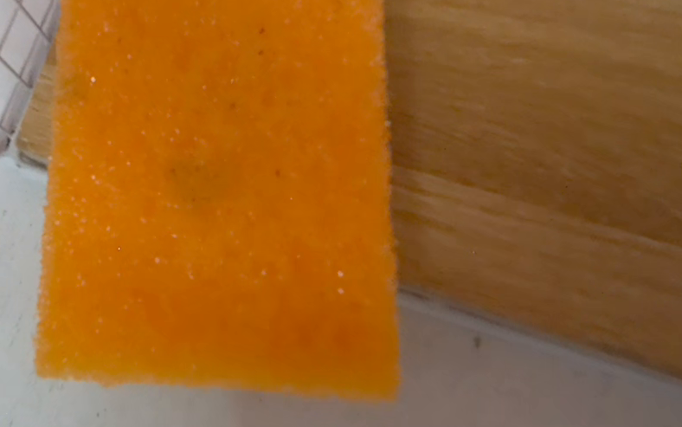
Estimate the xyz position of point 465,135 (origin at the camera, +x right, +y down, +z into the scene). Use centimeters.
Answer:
(2.4, -1.6, 13.4)

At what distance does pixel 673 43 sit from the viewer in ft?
0.460

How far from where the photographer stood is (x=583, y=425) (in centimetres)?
13.8

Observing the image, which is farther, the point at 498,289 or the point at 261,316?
the point at 498,289

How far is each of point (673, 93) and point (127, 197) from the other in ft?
0.360

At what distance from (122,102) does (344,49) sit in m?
0.045

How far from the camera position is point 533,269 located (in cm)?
13.0

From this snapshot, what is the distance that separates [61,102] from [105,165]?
0.017 metres

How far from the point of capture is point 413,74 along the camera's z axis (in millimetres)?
137

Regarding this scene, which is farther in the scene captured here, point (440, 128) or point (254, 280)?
point (440, 128)

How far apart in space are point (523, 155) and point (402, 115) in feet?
0.081

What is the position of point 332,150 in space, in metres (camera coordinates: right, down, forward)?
(-0.003, -0.011, 0.113)

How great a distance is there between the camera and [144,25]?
0.373 ft

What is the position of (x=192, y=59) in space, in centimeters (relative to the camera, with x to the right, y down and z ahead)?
(-3.0, -2.9, 11.3)

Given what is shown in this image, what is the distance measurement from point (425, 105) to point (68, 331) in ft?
0.285

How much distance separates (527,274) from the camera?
0.130 meters

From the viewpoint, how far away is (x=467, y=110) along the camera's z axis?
0.445 feet

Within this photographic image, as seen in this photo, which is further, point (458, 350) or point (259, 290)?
point (458, 350)

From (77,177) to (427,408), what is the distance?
0.087 meters

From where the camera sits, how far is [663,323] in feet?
0.426

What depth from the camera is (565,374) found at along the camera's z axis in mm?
140
